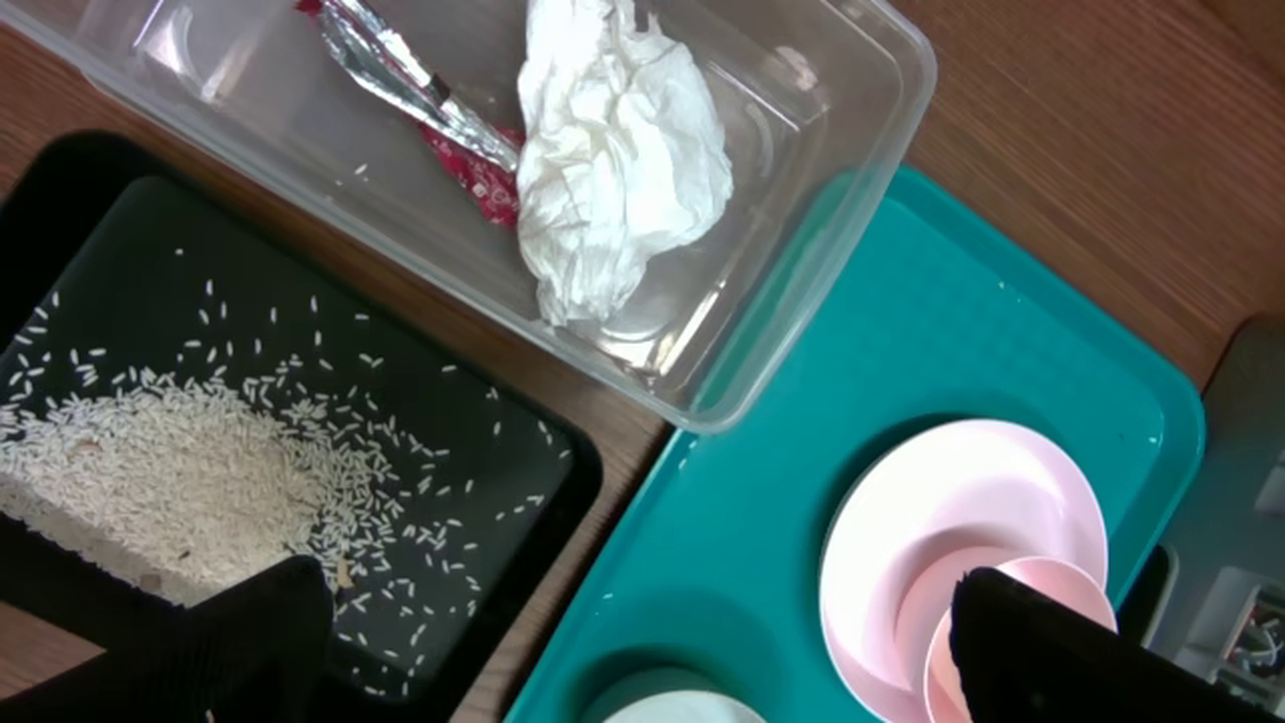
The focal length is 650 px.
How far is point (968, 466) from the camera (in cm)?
38.3
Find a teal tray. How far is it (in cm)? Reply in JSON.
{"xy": [952, 334], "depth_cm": 38.5}
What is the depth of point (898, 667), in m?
0.383
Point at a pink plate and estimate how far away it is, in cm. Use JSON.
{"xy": [978, 485], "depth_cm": 38.5}
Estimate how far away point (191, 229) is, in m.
0.304
